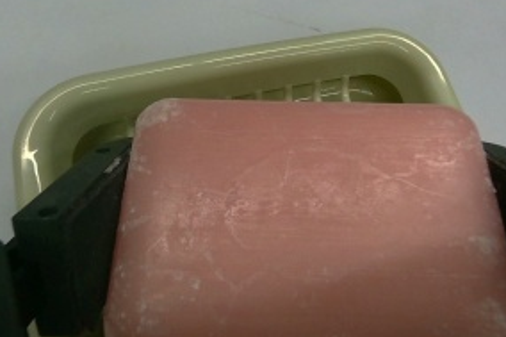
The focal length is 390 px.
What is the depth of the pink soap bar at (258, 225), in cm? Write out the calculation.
True size ≈ 6.9 cm
Edge pixels: (120, 225), (501, 225)
Apparent size = 501 − 120 = 381 px
Depth = focal length × true size ÷ apparent size = 390 × 6.9 ÷ 381 = 7.1 cm
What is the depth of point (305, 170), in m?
0.071
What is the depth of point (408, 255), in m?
0.065
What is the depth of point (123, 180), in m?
0.077
